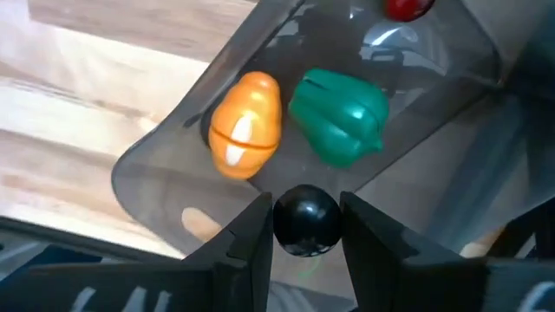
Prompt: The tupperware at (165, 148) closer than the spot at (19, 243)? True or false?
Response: True.

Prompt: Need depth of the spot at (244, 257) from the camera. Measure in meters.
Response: Approx. 0.060 meters.

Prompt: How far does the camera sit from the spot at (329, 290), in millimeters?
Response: Approx. 261 millimeters.

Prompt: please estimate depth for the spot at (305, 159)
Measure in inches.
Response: Approx. 8.1 inches.

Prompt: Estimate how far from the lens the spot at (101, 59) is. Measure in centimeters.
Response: Approx. 19.0 centimeters.

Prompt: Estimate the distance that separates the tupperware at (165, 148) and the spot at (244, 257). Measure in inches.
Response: Approx. 7.0 inches.

